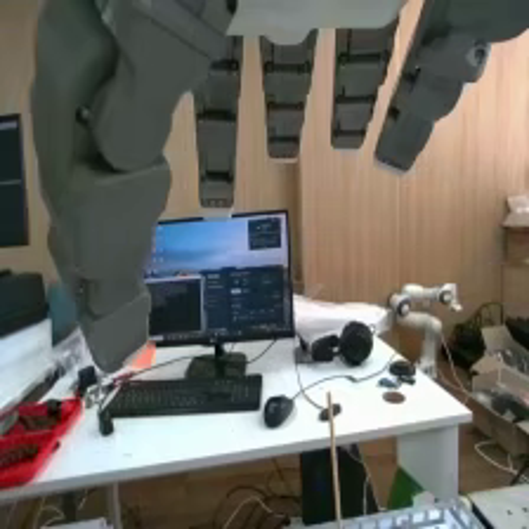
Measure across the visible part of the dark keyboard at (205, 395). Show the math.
Physical size ≈ 43.6 cm
Edges: (111, 400), (260, 393)
Size in pixels = √((260 − 111)² + (400 − 393)²) = 149 px
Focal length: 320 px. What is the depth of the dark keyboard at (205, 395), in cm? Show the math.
Distance = focal length × physical size / size in pixels = 320 × 43.6 / 149 = 93.6 cm
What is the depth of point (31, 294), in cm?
117.9
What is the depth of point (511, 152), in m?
2.922
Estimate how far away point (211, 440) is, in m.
0.766
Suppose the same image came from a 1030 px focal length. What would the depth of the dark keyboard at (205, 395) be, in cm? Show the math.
Distance = focal length × physical size / size in pixels = 1030 × 43.6 / 149 = 301.4 cm
